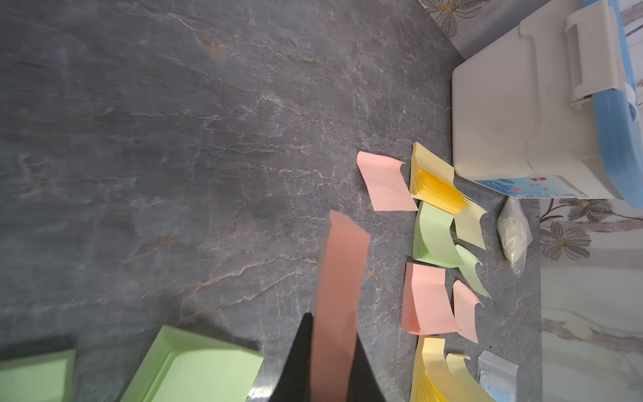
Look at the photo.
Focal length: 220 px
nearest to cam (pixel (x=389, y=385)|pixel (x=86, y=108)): Pixel (x=86, y=108)
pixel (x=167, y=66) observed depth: 16.2 centimeters
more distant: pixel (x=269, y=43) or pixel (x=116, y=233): Pixel (x=269, y=43)
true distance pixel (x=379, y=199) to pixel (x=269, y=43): 18.1 centimeters
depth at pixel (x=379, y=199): 24.9 centimeters
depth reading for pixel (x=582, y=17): 24.3 centimeters
